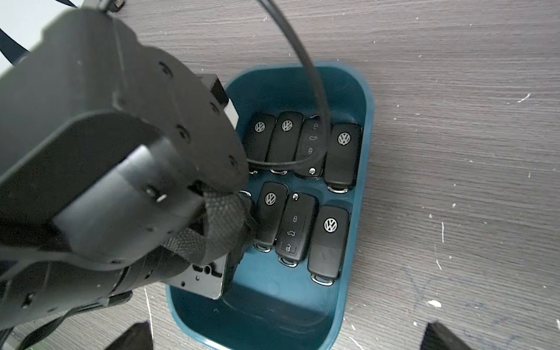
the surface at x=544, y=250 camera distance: 0.207 meters
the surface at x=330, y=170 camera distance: 0.275 meters
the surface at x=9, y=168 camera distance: 0.069 meters
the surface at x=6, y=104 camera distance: 0.081 meters
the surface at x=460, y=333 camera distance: 0.216 meters
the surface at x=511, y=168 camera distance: 0.231 meters
